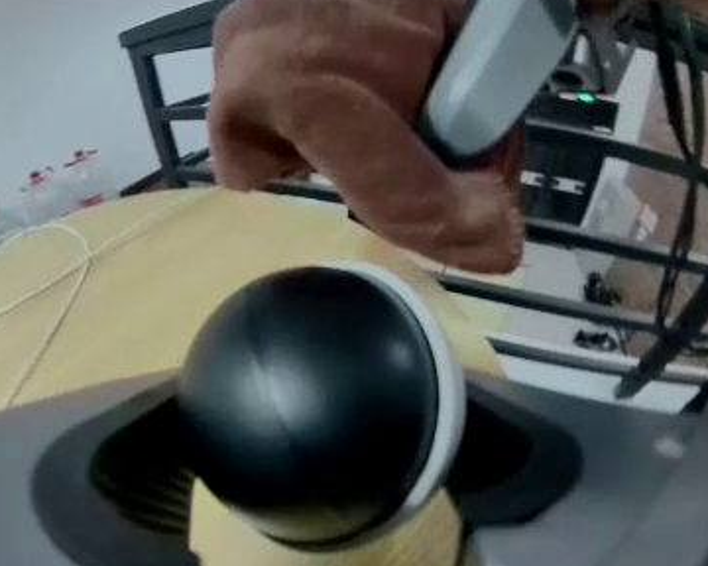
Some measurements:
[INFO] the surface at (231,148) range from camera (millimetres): 79
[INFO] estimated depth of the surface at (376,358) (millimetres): 80
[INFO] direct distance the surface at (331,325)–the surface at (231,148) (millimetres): 61
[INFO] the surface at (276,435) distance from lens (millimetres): 74
